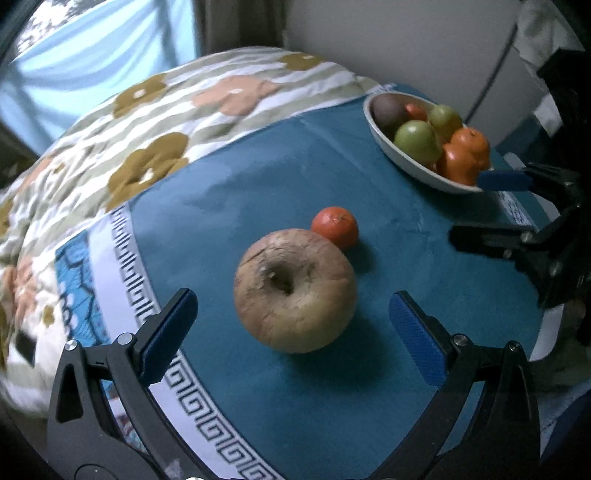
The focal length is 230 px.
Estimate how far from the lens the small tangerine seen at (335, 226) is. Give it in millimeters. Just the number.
163

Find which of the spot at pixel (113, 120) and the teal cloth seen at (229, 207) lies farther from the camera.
spot at pixel (113, 120)

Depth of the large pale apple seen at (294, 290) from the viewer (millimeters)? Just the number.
110

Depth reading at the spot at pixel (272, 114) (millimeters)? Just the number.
603

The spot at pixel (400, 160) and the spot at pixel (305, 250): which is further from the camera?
spot at pixel (400, 160)

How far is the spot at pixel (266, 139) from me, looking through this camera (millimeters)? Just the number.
251

